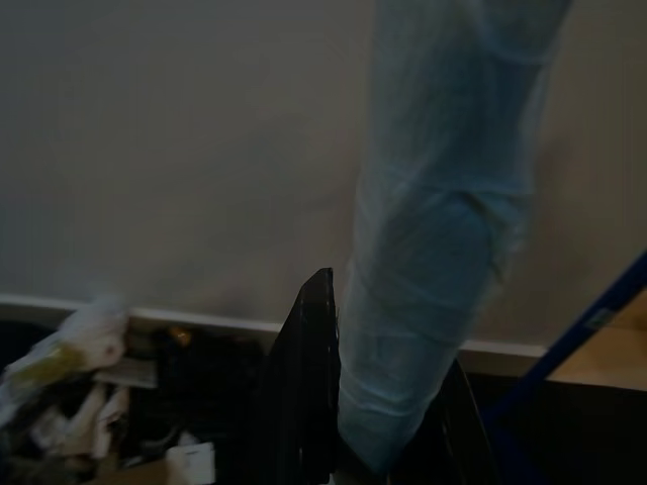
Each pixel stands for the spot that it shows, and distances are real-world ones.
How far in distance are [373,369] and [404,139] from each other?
0.108 feet

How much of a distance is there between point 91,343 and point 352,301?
0.71 m

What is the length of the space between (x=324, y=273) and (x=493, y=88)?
56 millimetres

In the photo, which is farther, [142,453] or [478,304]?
[142,453]

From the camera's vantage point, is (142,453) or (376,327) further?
(142,453)

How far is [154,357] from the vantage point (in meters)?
0.74

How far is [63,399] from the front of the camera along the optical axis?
62.9cm

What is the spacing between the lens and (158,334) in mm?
727

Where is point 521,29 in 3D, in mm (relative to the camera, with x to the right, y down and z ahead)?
(22, -24, 45)

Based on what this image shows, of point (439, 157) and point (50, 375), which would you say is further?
point (50, 375)

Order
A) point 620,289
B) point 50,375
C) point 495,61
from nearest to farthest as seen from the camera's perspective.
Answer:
1. point 495,61
2. point 620,289
3. point 50,375

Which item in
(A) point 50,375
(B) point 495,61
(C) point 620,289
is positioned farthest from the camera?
(A) point 50,375

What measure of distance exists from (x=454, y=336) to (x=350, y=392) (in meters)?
0.02

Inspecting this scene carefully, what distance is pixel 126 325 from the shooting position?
722mm

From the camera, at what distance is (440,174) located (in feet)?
0.17

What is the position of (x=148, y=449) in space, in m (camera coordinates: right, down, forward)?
(-0.287, 0.334, 0.650)

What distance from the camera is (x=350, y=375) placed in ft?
0.20

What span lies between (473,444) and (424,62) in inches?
2.19

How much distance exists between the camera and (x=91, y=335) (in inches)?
25.69

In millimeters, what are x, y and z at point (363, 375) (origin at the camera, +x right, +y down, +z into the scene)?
(5, 20, 61)

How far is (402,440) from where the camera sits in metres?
0.06

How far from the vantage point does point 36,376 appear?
0.59 meters
